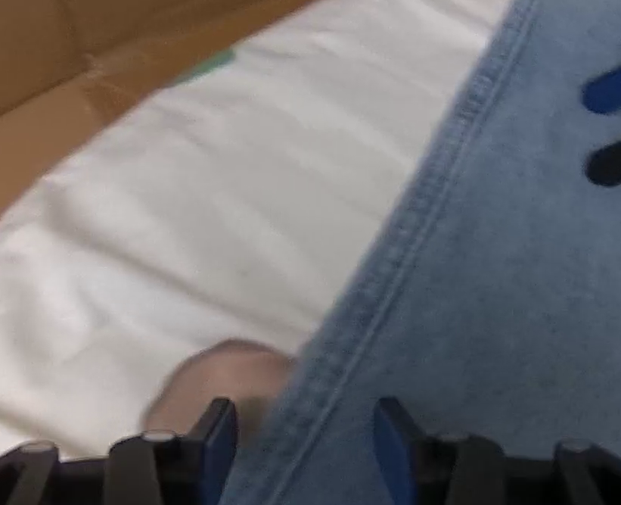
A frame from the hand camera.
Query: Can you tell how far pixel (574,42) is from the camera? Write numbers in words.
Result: twenty-three centimetres
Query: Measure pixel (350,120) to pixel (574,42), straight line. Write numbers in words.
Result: twelve centimetres
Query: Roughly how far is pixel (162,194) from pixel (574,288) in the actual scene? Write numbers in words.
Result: fourteen centimetres
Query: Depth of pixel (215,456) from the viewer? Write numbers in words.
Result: eleven centimetres
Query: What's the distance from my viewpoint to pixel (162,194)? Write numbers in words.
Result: eighteen centimetres
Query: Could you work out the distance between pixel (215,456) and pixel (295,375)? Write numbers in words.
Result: five centimetres
